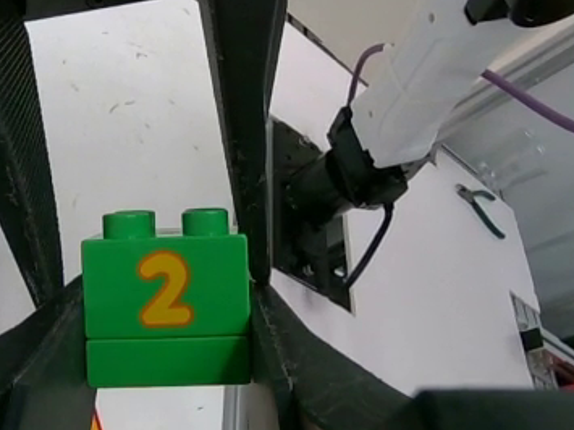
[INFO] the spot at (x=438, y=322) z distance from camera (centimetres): 79.5
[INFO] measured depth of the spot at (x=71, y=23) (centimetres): 55.0
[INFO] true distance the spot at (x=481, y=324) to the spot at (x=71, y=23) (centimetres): 63.7
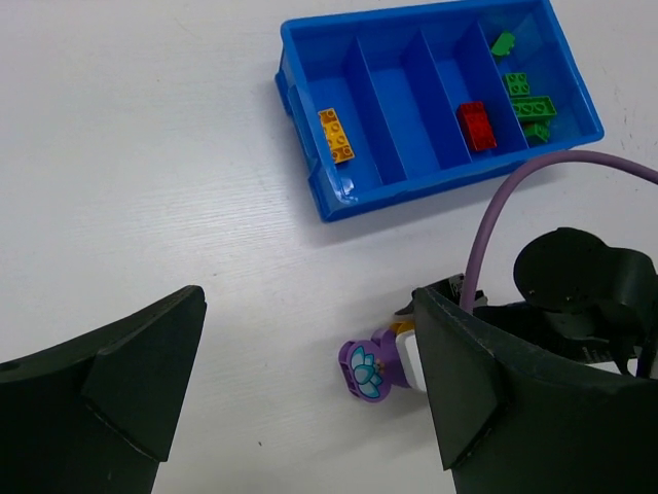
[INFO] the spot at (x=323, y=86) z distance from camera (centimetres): 48.7
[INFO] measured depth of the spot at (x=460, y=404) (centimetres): 9.9
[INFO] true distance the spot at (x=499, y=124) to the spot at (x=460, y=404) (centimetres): 48.1
